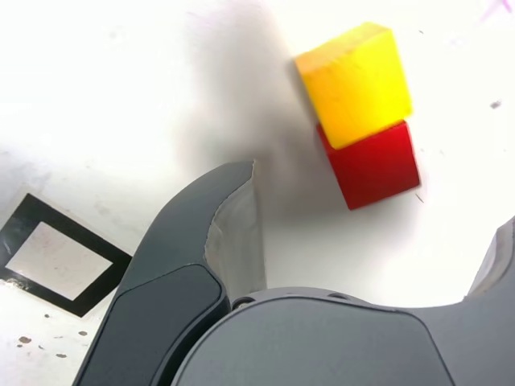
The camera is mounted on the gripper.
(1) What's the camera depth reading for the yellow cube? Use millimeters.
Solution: 135 millimetres
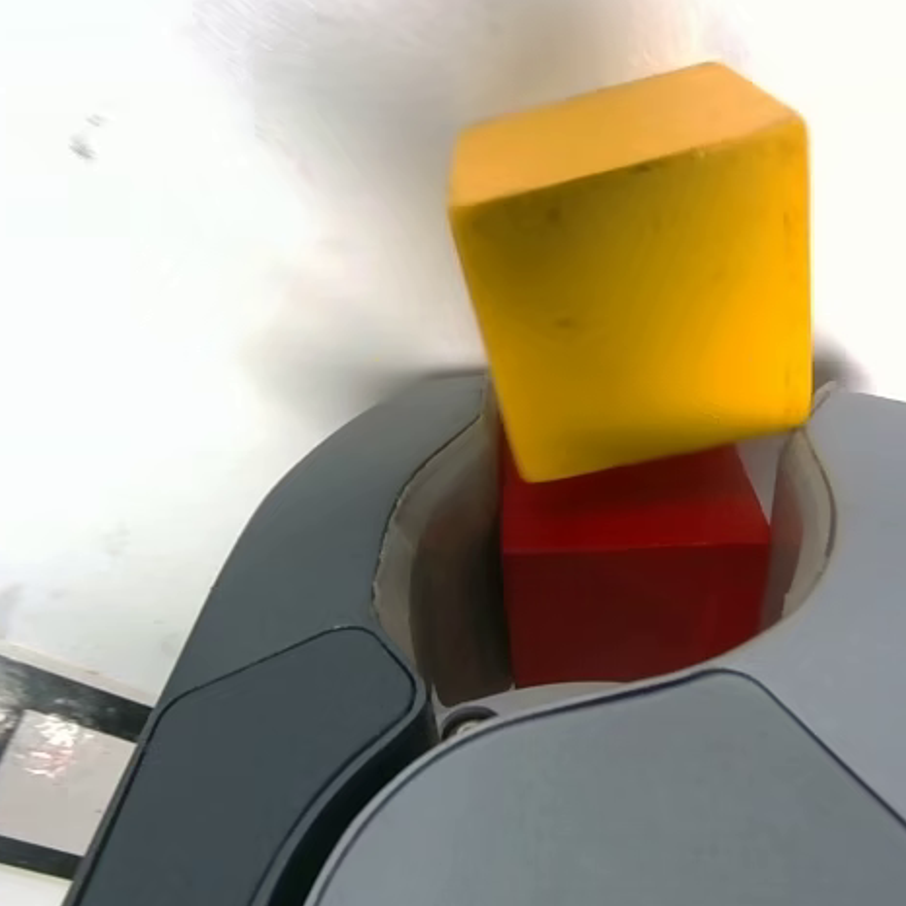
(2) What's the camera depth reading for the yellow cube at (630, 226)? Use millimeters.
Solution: 86 millimetres
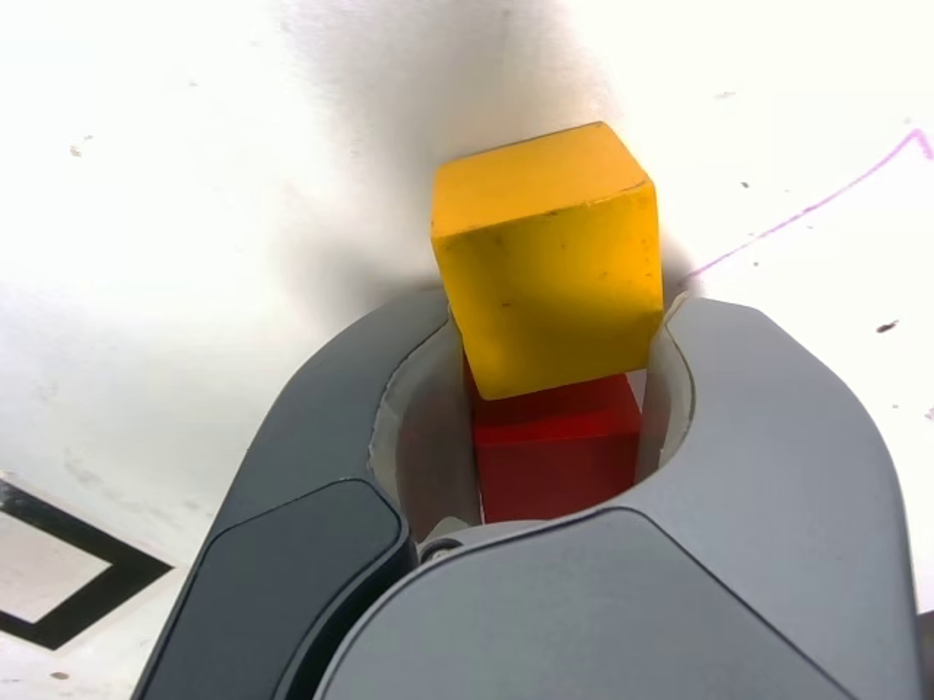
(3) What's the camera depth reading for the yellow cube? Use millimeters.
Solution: 94 millimetres
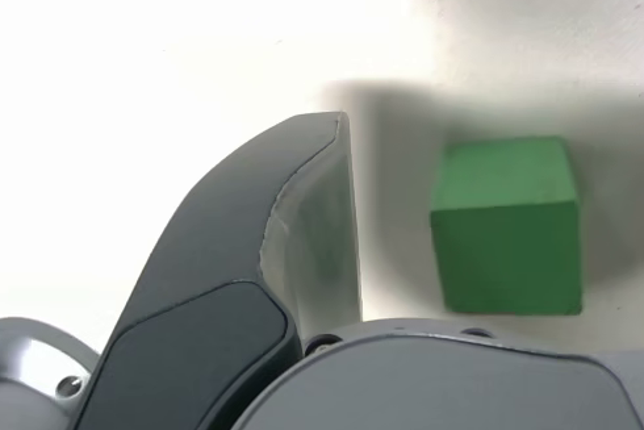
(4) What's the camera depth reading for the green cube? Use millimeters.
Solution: 143 millimetres
